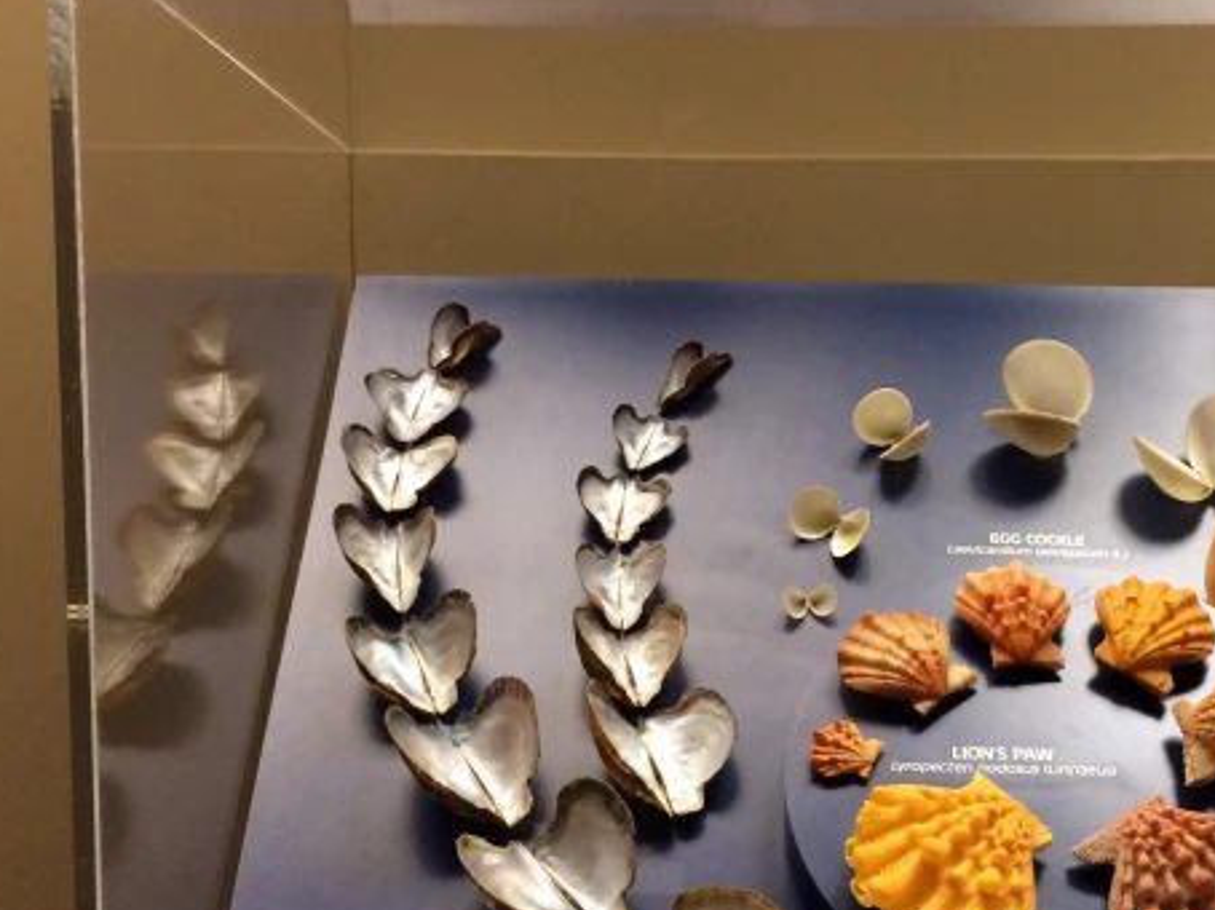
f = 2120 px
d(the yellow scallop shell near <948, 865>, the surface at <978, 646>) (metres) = 0.2
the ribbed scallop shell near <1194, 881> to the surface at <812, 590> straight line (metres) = 0.3
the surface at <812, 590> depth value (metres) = 1.3
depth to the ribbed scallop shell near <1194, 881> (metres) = 1.1
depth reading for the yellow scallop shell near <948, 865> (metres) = 1.1
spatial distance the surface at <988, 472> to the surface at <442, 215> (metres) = 0.4
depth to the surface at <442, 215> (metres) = 1.4
